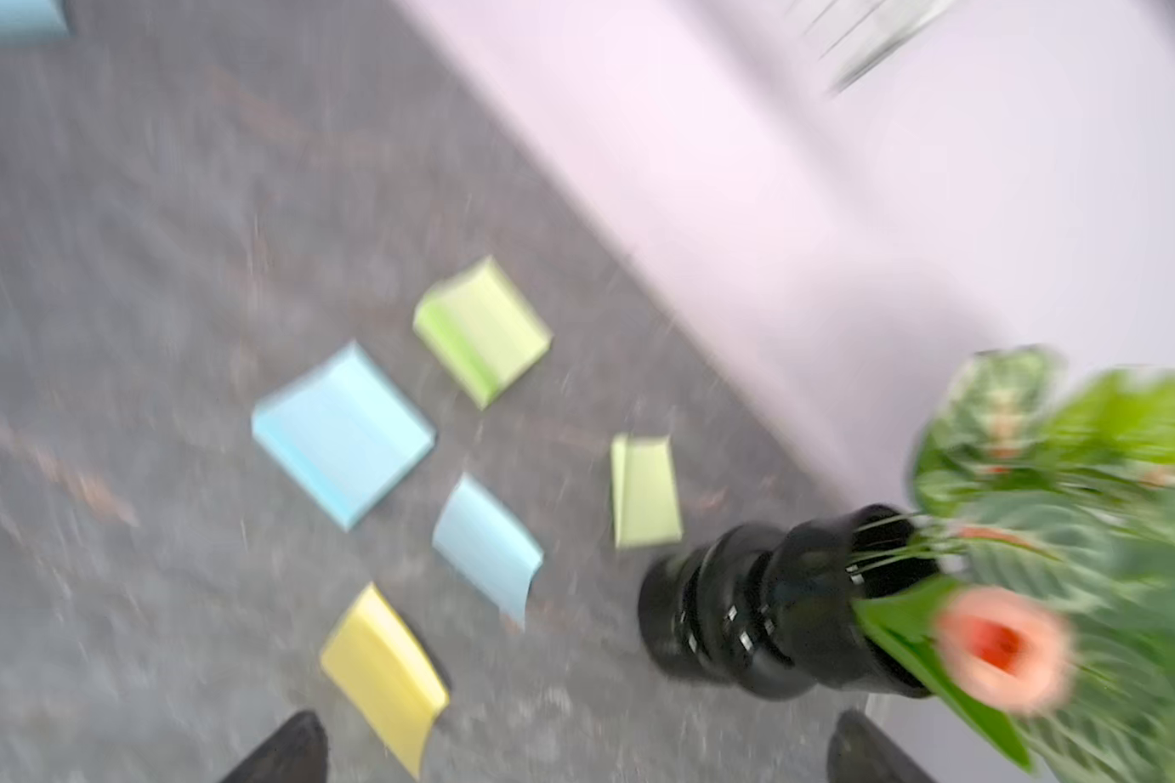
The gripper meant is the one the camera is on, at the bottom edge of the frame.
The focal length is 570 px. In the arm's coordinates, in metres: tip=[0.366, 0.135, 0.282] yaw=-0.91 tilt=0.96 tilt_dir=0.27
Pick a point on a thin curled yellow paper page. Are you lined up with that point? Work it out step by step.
Thin curled yellow paper page: pixel (383, 674)
Where the gripper would land, going straight down: (333, 699)
Error right in the picture ≈ 0.025 m
Error up in the picture ≈ 0.012 m
Picture right, in the arm's axes = (cos(yaw), sin(yaw)) = (cos(-0.91), sin(-0.91)) = (0.614, -0.790)
Picture up, in the arm's axes = (-sin(yaw), cos(yaw)) = (0.790, 0.614)
Move = error right * picture right + error up * picture up = 0.025 * (0.614, -0.790) + 0.012 * (0.790, 0.614) = (0.025, -0.012) m
Goal = tip + move = (0.366, 0.135) + (0.025, -0.012) = (0.391, 0.123) m
Distance to move = sqrt(0.025^2 + (-0.012)^2) = 0.028 m
Lined up (within 0.02 m)? 0.028 >= 0.02, so no
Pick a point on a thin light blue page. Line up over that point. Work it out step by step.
Thin light blue page: pixel (488, 546)
Where the gripper would land, going straight down: (333, 699)
Error right in the picture ≈ 0.085 m
Error up in the picture ≈ 0.088 m
Picture right, in the arm's axes = (cos(yaw), sin(yaw)) = (cos(-0.91), sin(-0.91)) = (0.614, -0.790)
Picture up, in the arm's axes = (-sin(yaw), cos(yaw)) = (0.790, 0.614)
Move = error right * picture right + error up * picture up = 0.085 * (0.614, -0.790) + 0.088 * (0.790, 0.614) = (0.122, -0.013) m
Goal = tip + move = (0.366, 0.135) + (0.122, -0.013) = (0.488, 0.122) m
Distance to move = sqrt(0.122^2 + (-0.013)^2) = 0.123 m
Lined up to begin with (within 0.02 m)? 0.123 >= 0.02, so no
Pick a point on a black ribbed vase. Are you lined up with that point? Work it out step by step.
Black ribbed vase: pixel (757, 607)
Where the gripper would land, going straight down: (333, 699)
Error right in the picture ≈ 0.219 m
Error up in the picture ≈ 0.049 m
Picture right, in the arm's axes = (cos(yaw), sin(yaw)) = (cos(-0.91), sin(-0.91)) = (0.614, -0.790)
Picture up, in the arm's axes = (-sin(yaw), cos(yaw)) = (0.790, 0.614)
Move = error right * picture right + error up * picture up = 0.219 * (0.614, -0.790) + 0.049 * (0.790, 0.614) = (0.173, -0.143) m
Goal = tip + move = (0.366, 0.135) + (0.173, -0.143) = (0.539, -0.008) m
Distance to move = sqrt(0.173^2 + (-0.143)^2) = 0.224 m
Lined up (within 0.02 m)? 0.224 >= 0.02, so no
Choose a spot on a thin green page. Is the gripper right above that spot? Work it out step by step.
Thin green page: pixel (644, 493)
Where the gripper would land, going straight down: (333, 699)
Error right in the picture ≈ 0.217 m
Error up in the picture ≈ 0.143 m
Picture right, in the arm's axes = (cos(yaw), sin(yaw)) = (cos(-0.91), sin(-0.91)) = (0.614, -0.790)
Picture up, in the arm's axes = (-sin(yaw), cos(yaw)) = (0.790, 0.614)
Move = error right * picture right + error up * picture up = 0.217 * (0.614, -0.790) + 0.143 * (0.790, 0.614) = (0.246, -0.084) m
Goal = tip + move = (0.366, 0.135) + (0.246, -0.084) = (0.612, 0.051) m
Distance to move = sqrt(0.246^2 + (-0.084)^2) = 0.260 m
Lined up (within 0.02 m)? 0.260 >= 0.02, so no
